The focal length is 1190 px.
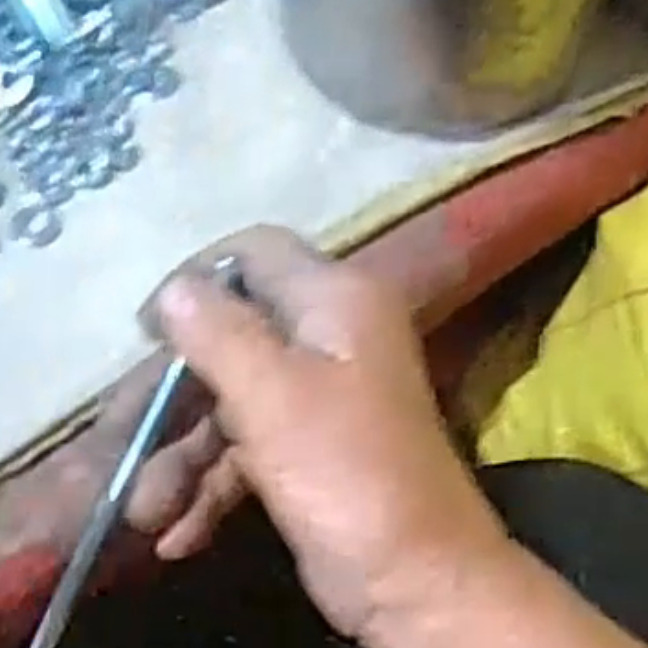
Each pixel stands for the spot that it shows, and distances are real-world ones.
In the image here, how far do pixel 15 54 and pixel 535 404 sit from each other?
25.3 centimetres

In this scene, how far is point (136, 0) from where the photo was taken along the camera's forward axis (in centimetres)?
49.2

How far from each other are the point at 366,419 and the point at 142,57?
0.229 metres

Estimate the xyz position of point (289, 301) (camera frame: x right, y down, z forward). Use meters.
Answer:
(-0.010, -0.006, 0.343)

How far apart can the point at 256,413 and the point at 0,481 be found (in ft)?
0.392

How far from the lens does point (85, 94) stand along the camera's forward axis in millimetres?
467

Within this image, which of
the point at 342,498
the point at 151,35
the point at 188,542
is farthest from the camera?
the point at 151,35

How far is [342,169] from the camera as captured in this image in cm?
45.8

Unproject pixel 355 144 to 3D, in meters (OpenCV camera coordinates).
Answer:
(0.012, -0.069, 0.462)

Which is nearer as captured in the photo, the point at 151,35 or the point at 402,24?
the point at 402,24

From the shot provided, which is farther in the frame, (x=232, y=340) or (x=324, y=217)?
(x=324, y=217)

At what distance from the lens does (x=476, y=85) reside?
44.3cm

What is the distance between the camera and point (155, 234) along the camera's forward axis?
445mm

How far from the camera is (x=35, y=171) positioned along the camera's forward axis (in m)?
0.452

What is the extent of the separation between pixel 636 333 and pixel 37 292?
0.728 feet

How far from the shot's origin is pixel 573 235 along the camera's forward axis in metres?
0.489

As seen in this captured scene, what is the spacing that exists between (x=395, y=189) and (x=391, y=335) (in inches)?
4.69

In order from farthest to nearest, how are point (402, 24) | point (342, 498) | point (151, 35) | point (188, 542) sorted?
point (151, 35)
point (402, 24)
point (188, 542)
point (342, 498)

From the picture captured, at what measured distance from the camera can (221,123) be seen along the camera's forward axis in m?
0.467

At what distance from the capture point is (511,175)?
0.455 metres

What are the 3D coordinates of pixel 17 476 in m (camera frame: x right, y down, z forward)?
(-0.103, 0.051, 0.395)

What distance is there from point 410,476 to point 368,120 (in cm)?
19.6

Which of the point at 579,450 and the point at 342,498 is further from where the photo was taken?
the point at 579,450
